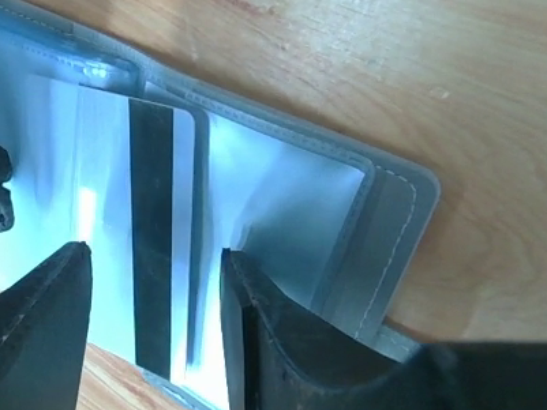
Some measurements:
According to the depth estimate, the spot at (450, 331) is 14 centimeters from the camera.
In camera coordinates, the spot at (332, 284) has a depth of 14 centimeters.
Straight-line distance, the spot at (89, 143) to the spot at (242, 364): 8 centimeters.
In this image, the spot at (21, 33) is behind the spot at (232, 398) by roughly 3 centimeters.
